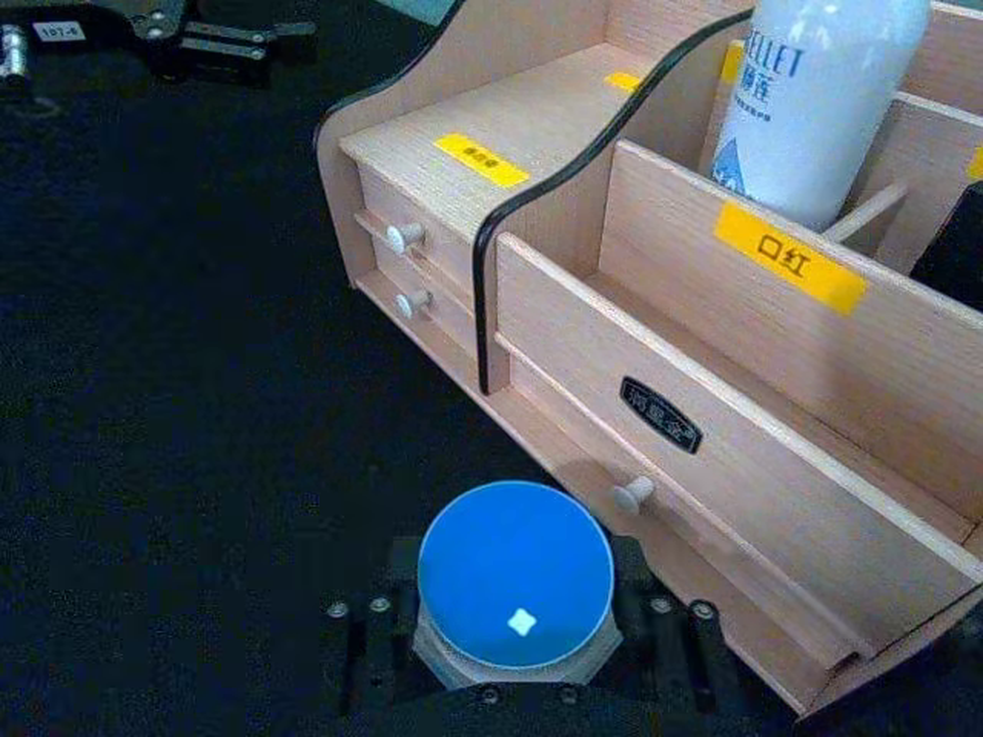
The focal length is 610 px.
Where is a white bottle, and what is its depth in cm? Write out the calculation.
Location: (824, 68)
Edges: (745, 57), (881, 119)
Span in the image = sqrt((881 - 745)^2 + (119 - 57)^2) = 149 px
Physical span ≈ 4.3 cm
Distance = focal length * physical span / span in the image = 610 * 4.3 / 149 = 17.6 cm
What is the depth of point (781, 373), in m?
0.211
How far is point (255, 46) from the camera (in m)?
0.271
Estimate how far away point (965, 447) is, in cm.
17.2
